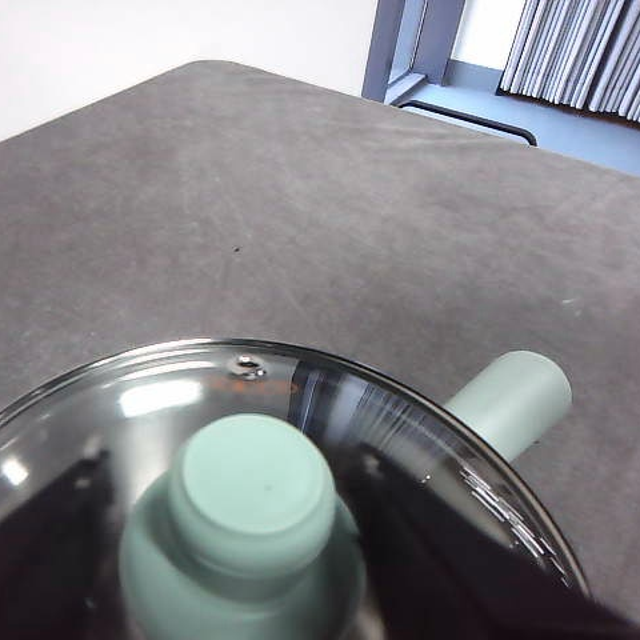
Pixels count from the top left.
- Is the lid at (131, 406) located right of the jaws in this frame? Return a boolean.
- false
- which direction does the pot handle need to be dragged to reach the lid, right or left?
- left
